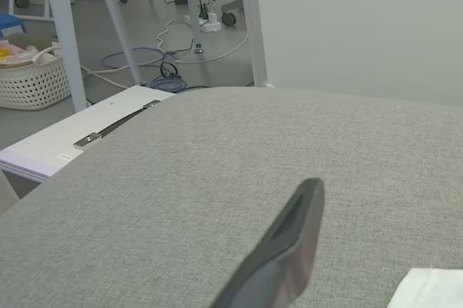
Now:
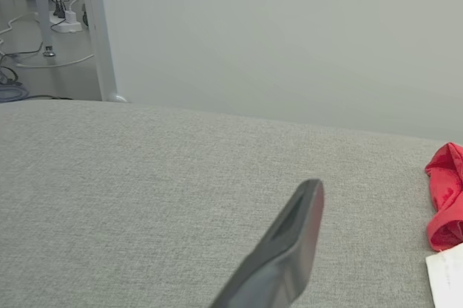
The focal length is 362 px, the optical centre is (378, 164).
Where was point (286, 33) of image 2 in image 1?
[418, 17]
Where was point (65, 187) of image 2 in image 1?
[264, 158]
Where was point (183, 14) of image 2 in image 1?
[325, 6]
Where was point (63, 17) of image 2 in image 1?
[206, 18]
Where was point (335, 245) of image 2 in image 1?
out of view
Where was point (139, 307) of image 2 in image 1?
[343, 258]
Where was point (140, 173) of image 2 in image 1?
[318, 147]
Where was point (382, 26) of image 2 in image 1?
out of view
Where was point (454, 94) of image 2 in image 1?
out of view
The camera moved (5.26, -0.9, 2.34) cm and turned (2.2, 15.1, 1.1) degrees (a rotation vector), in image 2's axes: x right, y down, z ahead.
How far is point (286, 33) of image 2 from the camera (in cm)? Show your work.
In image 1: (418, 17)
Lens distortion: small
Corrected for the turn = (418, 17) rotated by (-2.2, -15.1, -1.1) degrees = (319, 32)
Parallax in x = 319 - 286 = 33 px
Pixels from centre = 319 - 378 = -59 px
Depth = (focal length * move right - pixels from centre * move ahead) / parallax = (362 * 5.26 - (-59) * 2.34) / 33 = (1904.12 - (-138.06)) / 33 = 2042.18 / 33 = 61.9 cm
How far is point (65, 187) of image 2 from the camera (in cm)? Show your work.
In image 1: (264, 158)
Lens distortion: too large to triangulate
Depth ~ 26.8 cm
